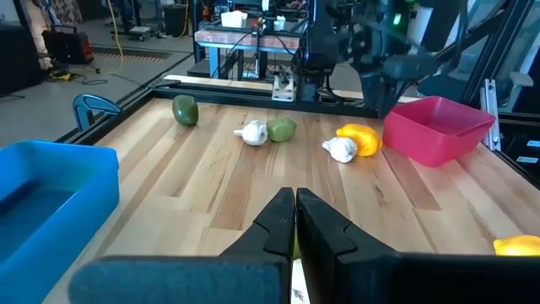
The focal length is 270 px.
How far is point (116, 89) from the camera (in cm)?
308.2
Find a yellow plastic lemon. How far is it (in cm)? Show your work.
Pixel: (360, 133)
Edges: (347, 124), (375, 152)
Span in pixels = sqrt((375 - 347)^2 + (152 - 124)^2) = 40 px
Actual span: about 6.7 cm
Distance = focal length * actual span / span in pixels = 270 * 6.7 / 40 = 45.2 cm
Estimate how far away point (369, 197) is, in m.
0.385
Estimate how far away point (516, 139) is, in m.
0.618
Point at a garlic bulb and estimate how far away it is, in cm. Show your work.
Pixel: (342, 148)
Edges: (332, 138), (352, 158)
Span in pixels = sqrt((352 - 332)^2 + (158 - 138)^2) = 28 px
Actual span: about 4.7 cm
Distance = focal length * actual span / span in pixels = 270 * 4.7 / 28 = 45.3 cm
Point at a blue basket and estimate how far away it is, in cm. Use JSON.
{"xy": [59, 176], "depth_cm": 34.3}
